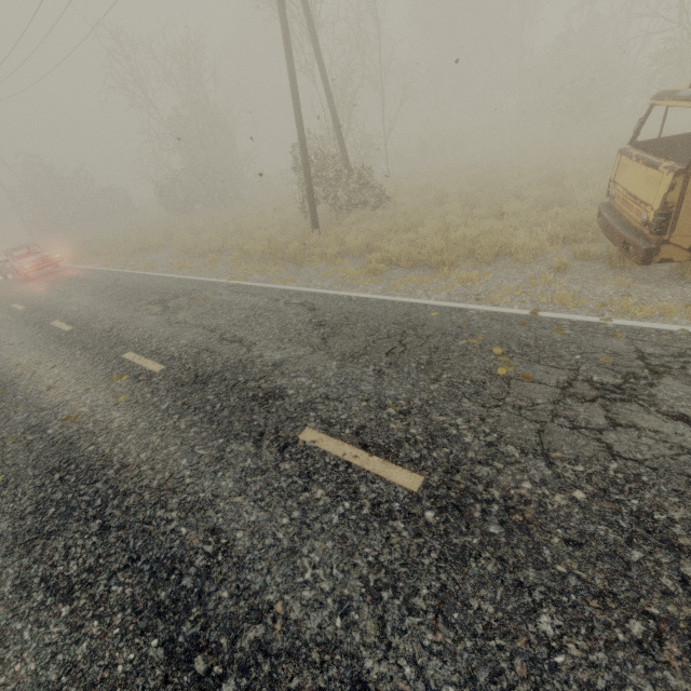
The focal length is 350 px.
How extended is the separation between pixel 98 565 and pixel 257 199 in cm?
2650

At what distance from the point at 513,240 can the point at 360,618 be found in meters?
7.80

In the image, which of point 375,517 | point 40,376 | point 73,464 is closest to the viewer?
point 375,517

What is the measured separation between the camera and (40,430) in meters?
5.32

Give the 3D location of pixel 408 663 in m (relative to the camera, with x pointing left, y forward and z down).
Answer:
(-0.39, 2.16, 1.99)

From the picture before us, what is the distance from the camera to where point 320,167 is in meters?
14.4

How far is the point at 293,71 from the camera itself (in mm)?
10695

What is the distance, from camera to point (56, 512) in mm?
3863

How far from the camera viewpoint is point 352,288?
804 cm

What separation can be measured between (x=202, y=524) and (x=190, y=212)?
90.6 feet

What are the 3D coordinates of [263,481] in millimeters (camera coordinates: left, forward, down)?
(844, 3576, 1403)

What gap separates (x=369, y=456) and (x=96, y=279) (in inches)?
593

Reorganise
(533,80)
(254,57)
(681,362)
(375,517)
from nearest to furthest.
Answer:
(375,517) → (681,362) → (533,80) → (254,57)

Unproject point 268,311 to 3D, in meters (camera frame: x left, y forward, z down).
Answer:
(1.66, 7.43, -0.73)

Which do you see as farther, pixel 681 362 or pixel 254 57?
pixel 254 57

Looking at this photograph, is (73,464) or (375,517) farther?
(73,464)

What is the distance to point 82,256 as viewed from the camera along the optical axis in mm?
20688

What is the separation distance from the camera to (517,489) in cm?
294

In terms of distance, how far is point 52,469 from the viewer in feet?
14.7

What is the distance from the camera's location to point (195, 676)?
92.6 inches

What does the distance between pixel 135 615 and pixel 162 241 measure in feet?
62.1

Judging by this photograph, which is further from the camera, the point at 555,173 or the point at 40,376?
the point at 555,173
